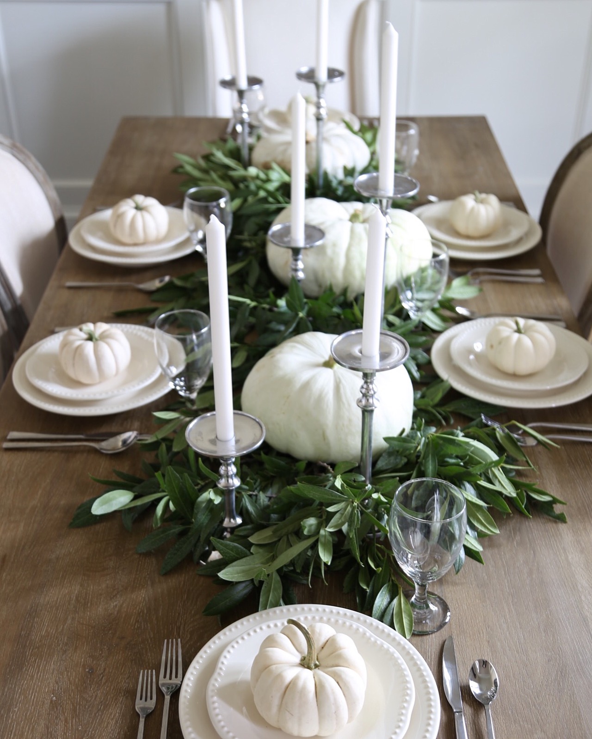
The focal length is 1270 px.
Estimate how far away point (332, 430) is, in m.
1.67
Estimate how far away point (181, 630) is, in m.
1.48
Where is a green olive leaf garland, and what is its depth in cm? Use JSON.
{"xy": [302, 491], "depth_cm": 153.5}
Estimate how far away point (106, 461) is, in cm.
174.0
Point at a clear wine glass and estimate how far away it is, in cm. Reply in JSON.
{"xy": [427, 542], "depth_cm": 142.7}
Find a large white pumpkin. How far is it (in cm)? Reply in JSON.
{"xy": [322, 401], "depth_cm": 166.7}
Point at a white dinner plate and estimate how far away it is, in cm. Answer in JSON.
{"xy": [85, 405], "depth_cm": 184.4}
